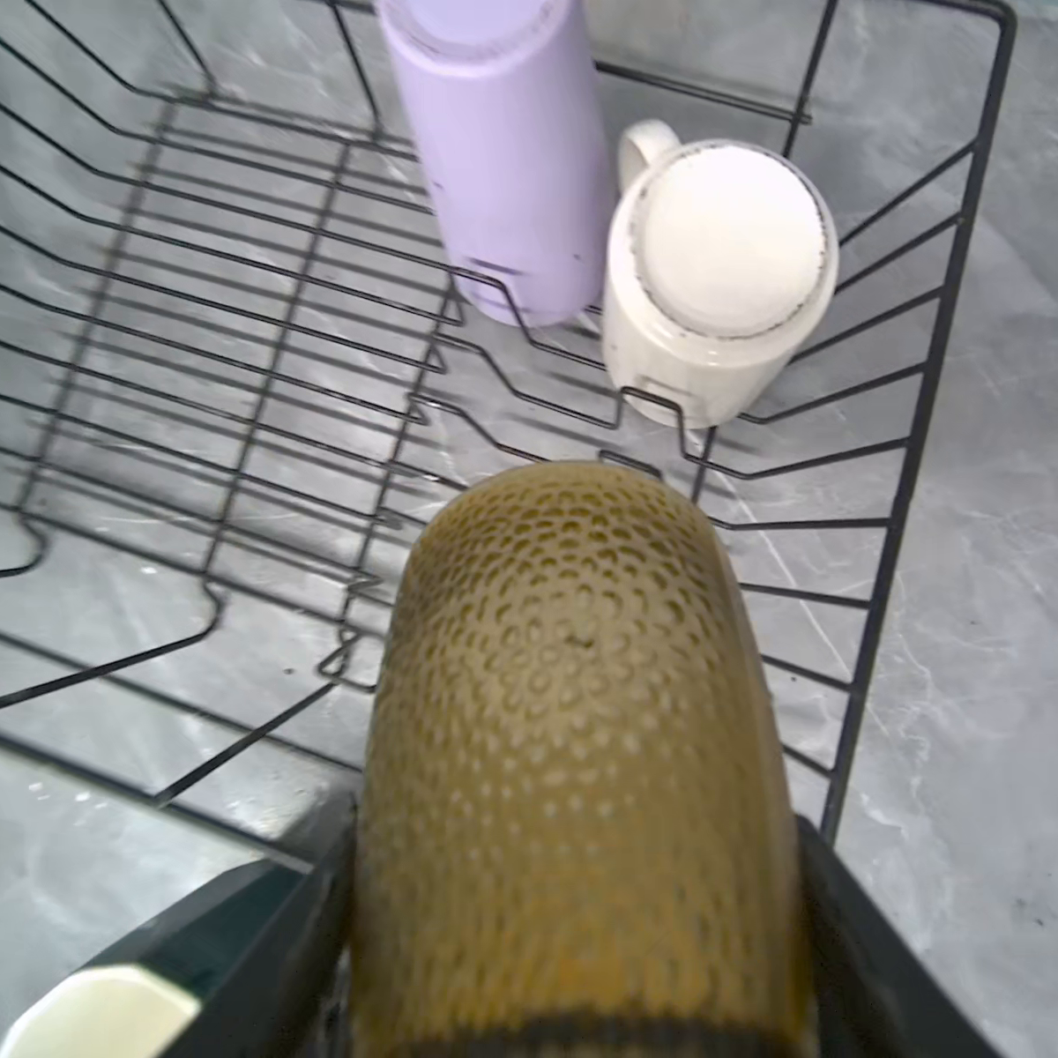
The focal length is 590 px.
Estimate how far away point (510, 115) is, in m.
0.182
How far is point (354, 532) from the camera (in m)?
0.315
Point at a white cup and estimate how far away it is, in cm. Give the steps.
Location: (722, 233)
Edge pixels: (608, 266), (832, 292)
Size in pixels = √((832 - 608)² + (292 - 266)²) = 226 px
Actual size ≈ 7.8 cm
Depth = focal length × actual size / size in pixels = 590 × 7.8 / 226 = 20.4 cm
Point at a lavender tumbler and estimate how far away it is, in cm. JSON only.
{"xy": [493, 68], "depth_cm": 17.0}
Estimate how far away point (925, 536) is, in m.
0.297
